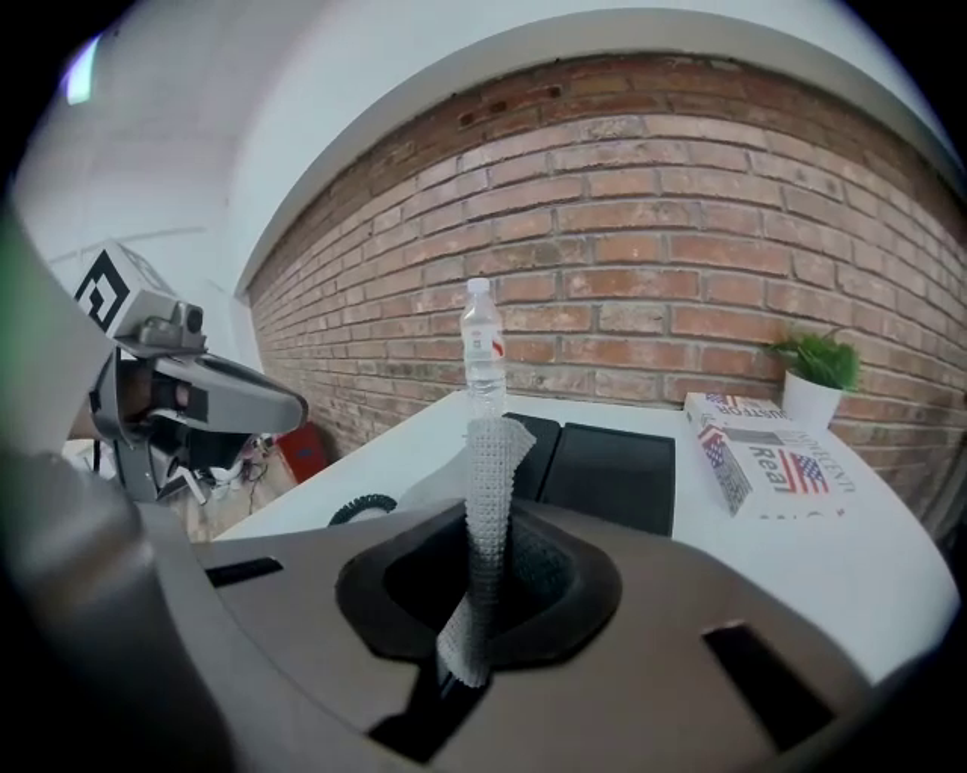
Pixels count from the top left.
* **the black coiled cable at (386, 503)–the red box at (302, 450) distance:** 1101 mm.
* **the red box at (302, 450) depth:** 926 mm.
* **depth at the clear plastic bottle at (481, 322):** 325 mm.
